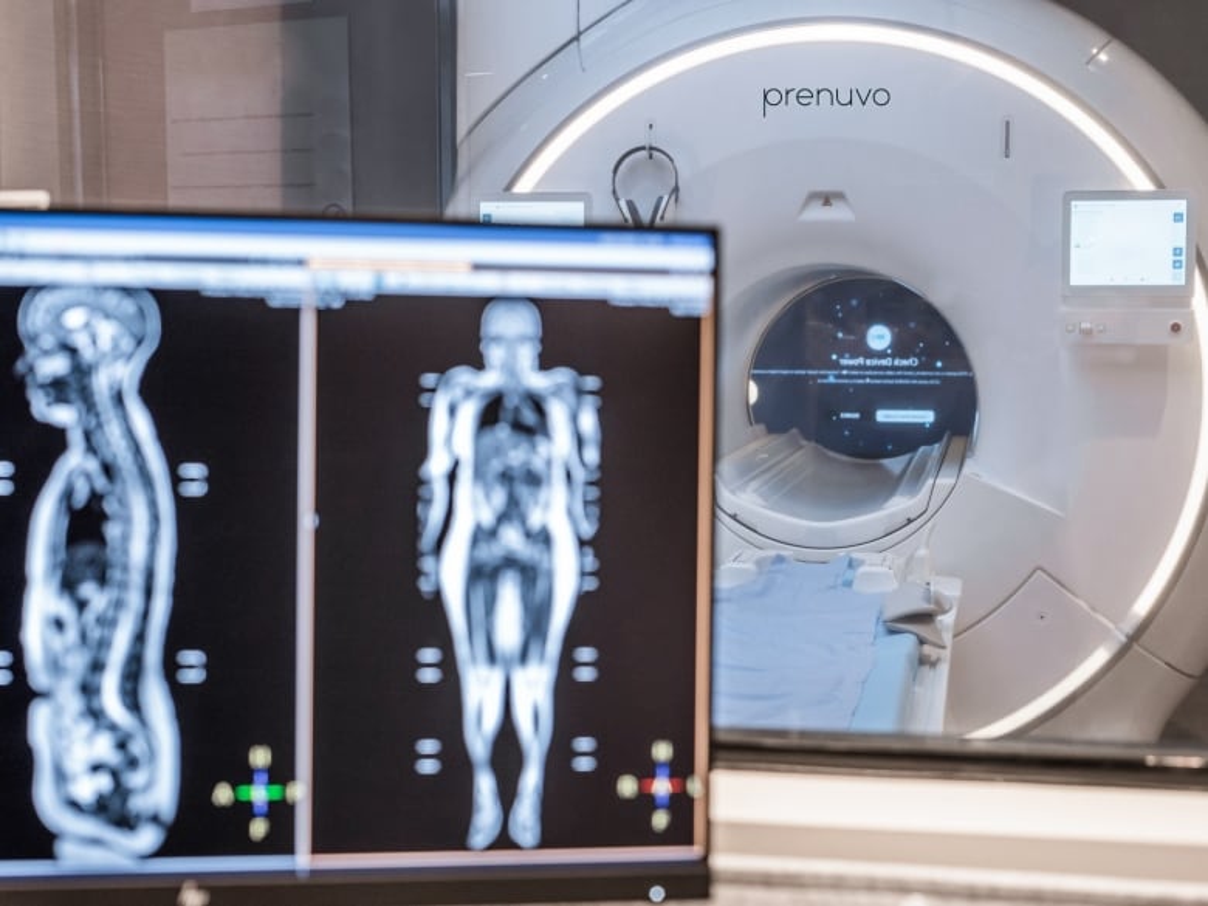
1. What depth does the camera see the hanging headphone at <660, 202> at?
About 4.73 metres
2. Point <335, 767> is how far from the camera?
About 2.69 metres
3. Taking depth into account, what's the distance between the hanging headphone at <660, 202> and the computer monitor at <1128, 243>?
About 1.14 metres
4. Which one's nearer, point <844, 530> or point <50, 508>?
Point <50, 508>
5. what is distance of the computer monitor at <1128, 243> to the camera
About 4.71 metres
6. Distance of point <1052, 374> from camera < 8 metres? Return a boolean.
True
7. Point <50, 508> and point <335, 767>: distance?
About 0.53 metres
